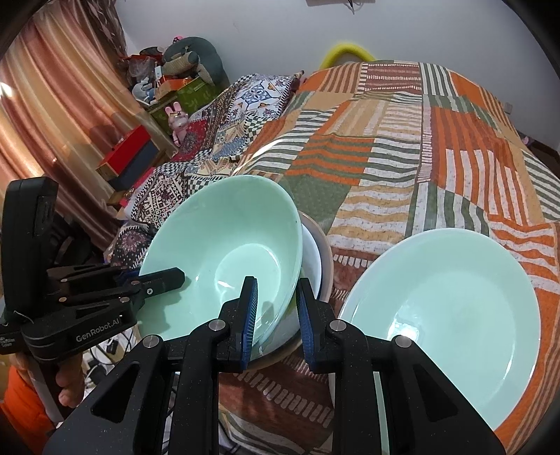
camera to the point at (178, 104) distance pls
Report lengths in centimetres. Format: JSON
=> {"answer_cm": 81.5}
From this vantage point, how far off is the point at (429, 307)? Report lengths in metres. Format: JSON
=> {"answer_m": 0.133}
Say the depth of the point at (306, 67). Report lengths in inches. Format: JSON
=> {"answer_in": 45.7}
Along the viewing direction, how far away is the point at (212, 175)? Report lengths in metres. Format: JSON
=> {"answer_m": 0.583}
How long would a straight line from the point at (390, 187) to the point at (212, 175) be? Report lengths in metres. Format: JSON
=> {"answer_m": 0.483}
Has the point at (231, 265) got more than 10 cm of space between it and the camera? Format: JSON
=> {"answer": true}
